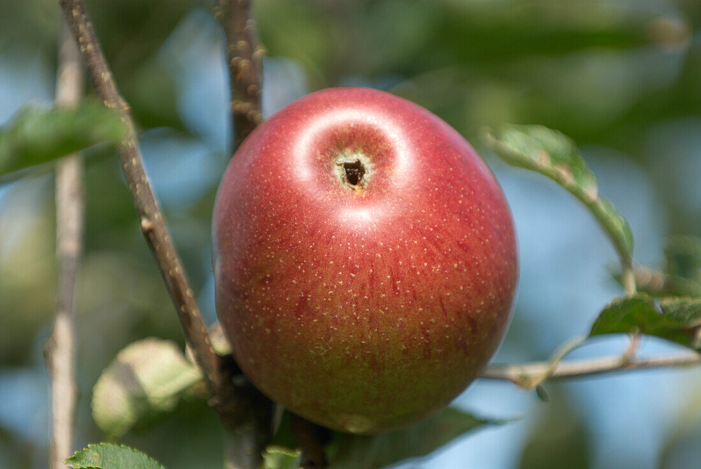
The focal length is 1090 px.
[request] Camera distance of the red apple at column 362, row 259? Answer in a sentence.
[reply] The distance from the camera to the red apple at column 362, row 259 is 8.5 in.
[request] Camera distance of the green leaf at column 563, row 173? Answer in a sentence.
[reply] The distance from the camera to the green leaf at column 563, row 173 is 10.4 in.
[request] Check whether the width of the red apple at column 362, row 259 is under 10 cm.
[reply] Yes.
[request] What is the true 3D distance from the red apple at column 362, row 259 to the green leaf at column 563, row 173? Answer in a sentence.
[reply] A string stretched from the red apple at column 362, row 259 to the green leaf at column 563, row 173 would measure 2.8 in.
